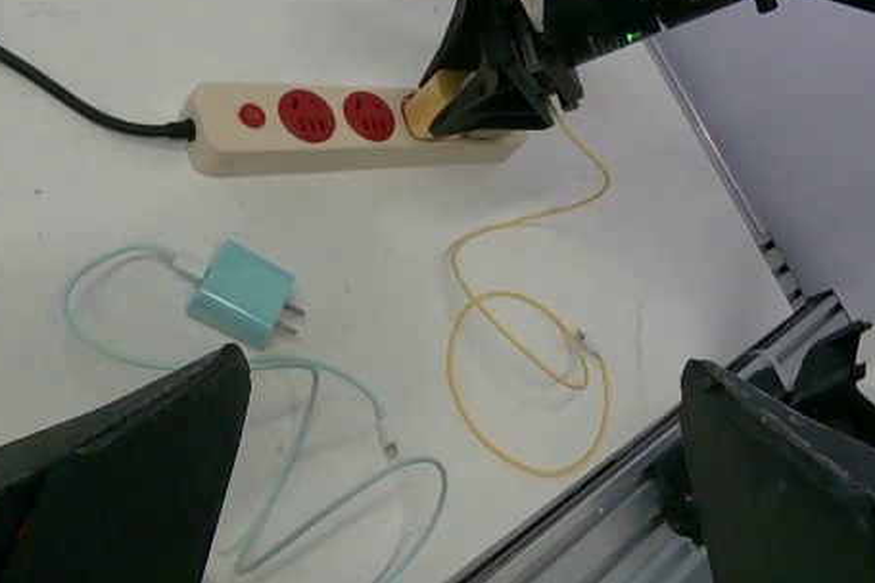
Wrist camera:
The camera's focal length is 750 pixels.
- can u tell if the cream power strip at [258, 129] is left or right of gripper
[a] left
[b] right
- a
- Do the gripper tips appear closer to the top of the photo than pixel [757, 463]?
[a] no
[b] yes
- b
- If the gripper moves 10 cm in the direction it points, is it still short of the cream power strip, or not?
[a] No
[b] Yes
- b
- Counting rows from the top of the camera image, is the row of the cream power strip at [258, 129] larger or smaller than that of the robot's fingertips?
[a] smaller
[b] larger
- a
